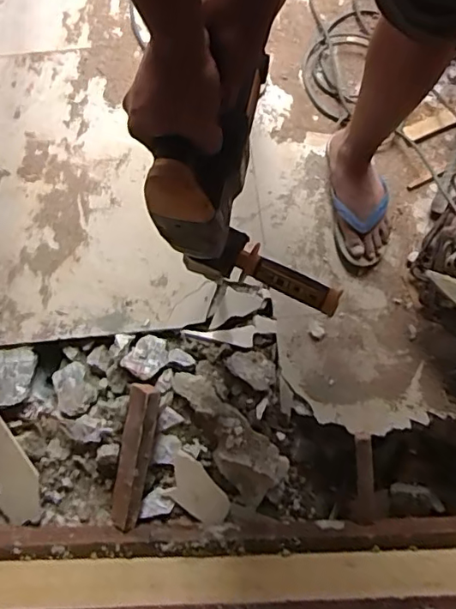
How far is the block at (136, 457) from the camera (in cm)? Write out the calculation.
Endpoints: (148, 384), (122, 531)
Actual size ≈ 24.8 cm
Apparent size = √((148 − 122)² + (531 − 384)²) = 149 px
Focal length ≈ 540 px
Distance = focal length × actual size ÷ apparent size = 540 × 24.8 ÷ 149 = 89.9 cm
